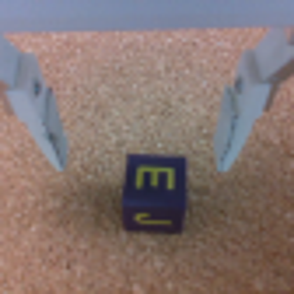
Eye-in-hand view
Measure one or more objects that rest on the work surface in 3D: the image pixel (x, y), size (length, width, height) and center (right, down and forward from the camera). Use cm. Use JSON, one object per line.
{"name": "purple letter cube", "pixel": [152, 187], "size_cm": [3.5, 3.5, 3.6], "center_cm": [0.5, 3.0, 22.1]}

